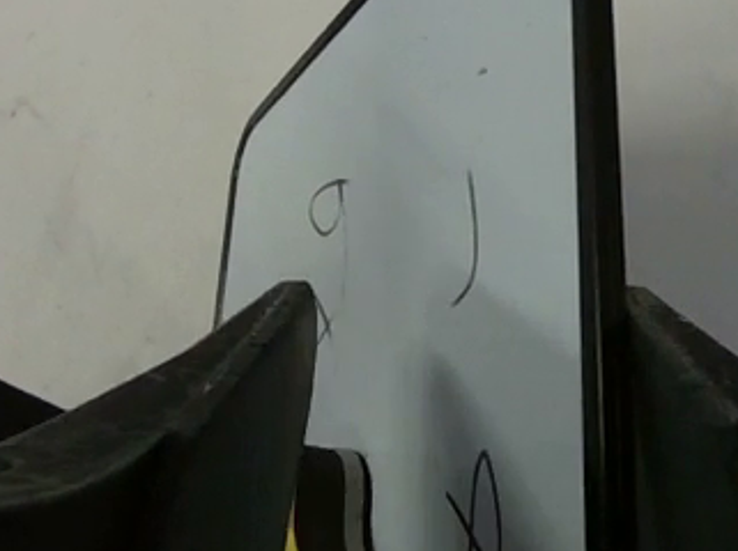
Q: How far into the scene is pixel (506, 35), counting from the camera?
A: ~15.8 cm
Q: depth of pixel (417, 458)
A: ~16.6 cm
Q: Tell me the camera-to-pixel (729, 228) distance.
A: ~26.0 cm
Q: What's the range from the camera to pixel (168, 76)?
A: ~41.0 cm
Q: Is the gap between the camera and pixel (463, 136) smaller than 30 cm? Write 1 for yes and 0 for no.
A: 1
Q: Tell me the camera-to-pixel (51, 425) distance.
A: ~9.4 cm
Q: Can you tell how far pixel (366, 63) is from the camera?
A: ~22.2 cm
